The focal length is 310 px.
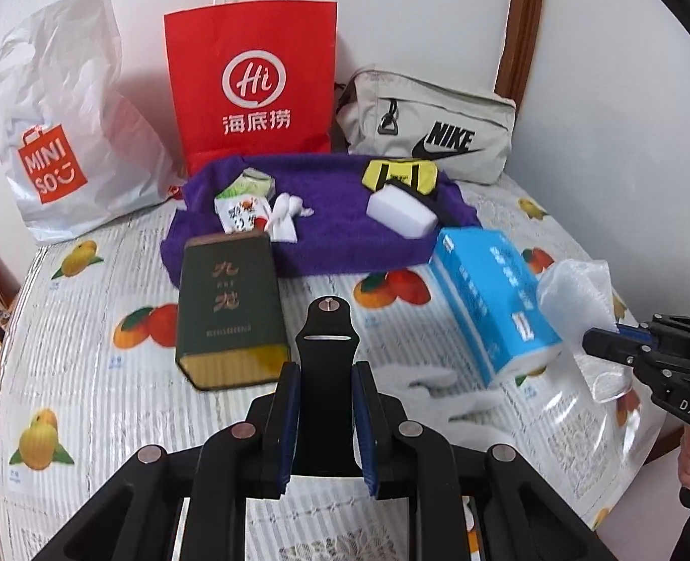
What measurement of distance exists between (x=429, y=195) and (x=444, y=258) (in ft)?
0.462

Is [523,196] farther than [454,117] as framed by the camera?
Yes

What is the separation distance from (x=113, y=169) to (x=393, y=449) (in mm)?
400

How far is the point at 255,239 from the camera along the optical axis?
256mm

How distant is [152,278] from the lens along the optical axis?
28.9cm

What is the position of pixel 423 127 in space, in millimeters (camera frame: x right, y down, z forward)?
(130, -248, 448)

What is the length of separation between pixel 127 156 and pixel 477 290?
0.418 meters

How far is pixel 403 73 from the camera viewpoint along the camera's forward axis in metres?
0.417

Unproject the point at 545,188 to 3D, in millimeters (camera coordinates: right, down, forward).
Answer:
(493, -229, 619)

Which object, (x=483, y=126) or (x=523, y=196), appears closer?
(x=483, y=126)

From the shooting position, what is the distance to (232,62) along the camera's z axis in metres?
0.307

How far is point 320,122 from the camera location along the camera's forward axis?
0.414 m

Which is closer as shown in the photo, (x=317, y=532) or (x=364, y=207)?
(x=317, y=532)

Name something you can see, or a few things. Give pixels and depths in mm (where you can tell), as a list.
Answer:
- white Miniso plastic bag (63, 144)
- white sponge (400, 212): 360 mm
- beige Nike bag (431, 129): 450 mm
- dark green tin (229, 316): 199 mm
- sheet (577, 290): 152 mm
- purple towel (330, 240): 301 mm

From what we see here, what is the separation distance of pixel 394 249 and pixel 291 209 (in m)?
0.130

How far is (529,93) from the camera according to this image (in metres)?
0.561

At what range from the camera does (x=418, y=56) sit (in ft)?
1.647

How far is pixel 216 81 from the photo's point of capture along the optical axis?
0.321 meters
